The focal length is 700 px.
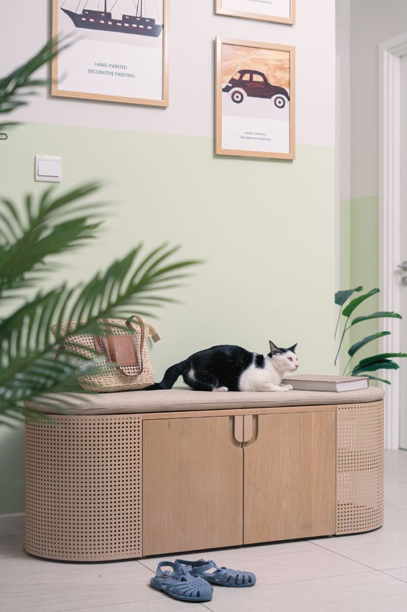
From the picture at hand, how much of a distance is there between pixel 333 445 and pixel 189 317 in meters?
0.73

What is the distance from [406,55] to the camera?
406 centimetres

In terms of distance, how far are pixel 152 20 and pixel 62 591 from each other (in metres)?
1.99

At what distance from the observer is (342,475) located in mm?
2400

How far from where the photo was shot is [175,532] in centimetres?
217

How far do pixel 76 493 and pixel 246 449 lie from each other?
0.56 metres

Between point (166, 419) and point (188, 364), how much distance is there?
1.10 ft

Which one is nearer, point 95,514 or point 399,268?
point 95,514

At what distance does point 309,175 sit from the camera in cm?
290

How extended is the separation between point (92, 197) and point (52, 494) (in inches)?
37.5

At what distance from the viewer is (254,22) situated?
2787 mm

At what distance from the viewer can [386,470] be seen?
3463 mm

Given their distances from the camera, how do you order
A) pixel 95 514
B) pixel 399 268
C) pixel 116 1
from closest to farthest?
pixel 95 514, pixel 116 1, pixel 399 268

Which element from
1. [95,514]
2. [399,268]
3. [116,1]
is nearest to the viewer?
[95,514]

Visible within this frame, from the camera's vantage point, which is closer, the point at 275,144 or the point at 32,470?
the point at 32,470

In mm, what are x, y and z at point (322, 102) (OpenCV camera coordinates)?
(495, -852, 2916)

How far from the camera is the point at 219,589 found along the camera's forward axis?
1.91 metres

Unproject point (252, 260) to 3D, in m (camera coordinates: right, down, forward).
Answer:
(0.20, -0.18, 2.80)

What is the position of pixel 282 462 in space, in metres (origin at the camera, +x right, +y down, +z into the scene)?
(0.26, 0.52, 2.32)

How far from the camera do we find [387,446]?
409 cm

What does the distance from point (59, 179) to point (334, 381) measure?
3.98 feet

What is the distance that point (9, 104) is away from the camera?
69 cm

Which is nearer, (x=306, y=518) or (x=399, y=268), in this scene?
(x=306, y=518)
